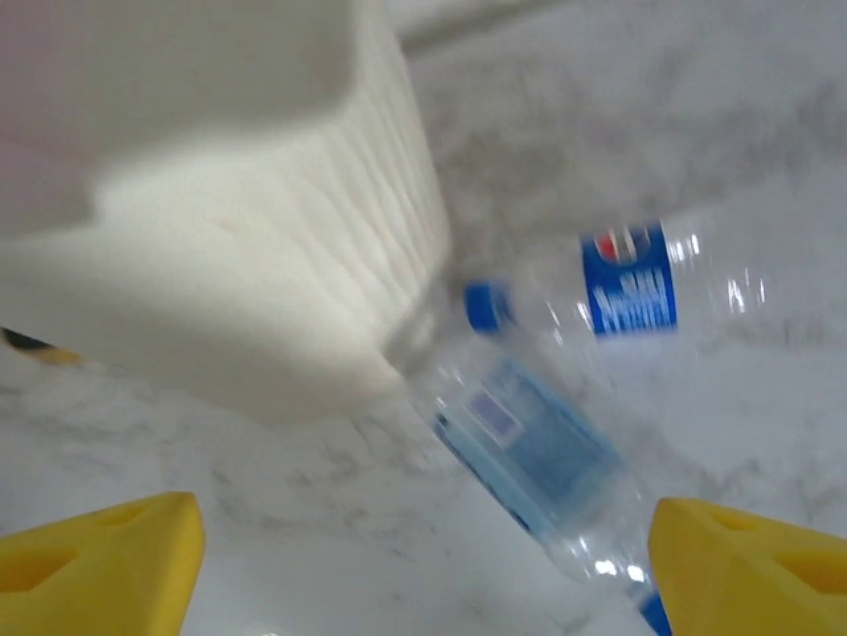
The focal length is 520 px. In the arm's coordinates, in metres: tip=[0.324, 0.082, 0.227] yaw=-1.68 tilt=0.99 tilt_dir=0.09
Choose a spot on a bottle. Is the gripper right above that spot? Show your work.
Bottle: at (551, 467)
Where the gripper would land: (546, 589)
Offset right in the image ≈ 0.013 m
Offset up in the image ≈ 0.046 m
Image right, in the arm's axes = (cos(yaw), sin(yaw)) = (cos(-1.68), sin(-1.68)) = (-0.109, -0.994)
Image up, in the arm's axes = (-sin(yaw), cos(yaw)) = (0.994, -0.109)
Move = offset right × image right + offset up × image up = 0.013 × (-0.109, -0.994) + 0.046 × (0.994, -0.109) = (0.044, -0.018) m
Goal = tip + move = (0.324, 0.082) + (0.044, -0.018) = (0.368, 0.064) m
Distance to move = √(0.044² + (-0.018)²) = 0.048 m
Lined up (within 0.02 m)? 0.048 ≥ 0.02, so no
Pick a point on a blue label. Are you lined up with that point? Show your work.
Blue label: at (625, 261)
Where the gripper would land: (546, 589)
Offset right in the image ≈ 0.063 m
Offset up in the image ≈ 0.144 m
Image right, in the arm's axes = (cos(yaw), sin(yaw)) = (cos(-1.68), sin(-1.68)) = (-0.109, -0.994)
Image up, in the arm's axes = (-sin(yaw), cos(yaw)) = (0.994, -0.109)
Move = offset right × image right + offset up × image up = 0.063 × (-0.109, -0.994) + 0.144 × (0.994, -0.109) = (0.136, -0.078) m
Goal = tip + move = (0.324, 0.082) + (0.136, -0.078) = (0.460, 0.004) m
Distance to move = √(0.136² + (-0.078)²) = 0.157 m
Lined up (within 0.02 m)? 0.157 ≥ 0.02, so no
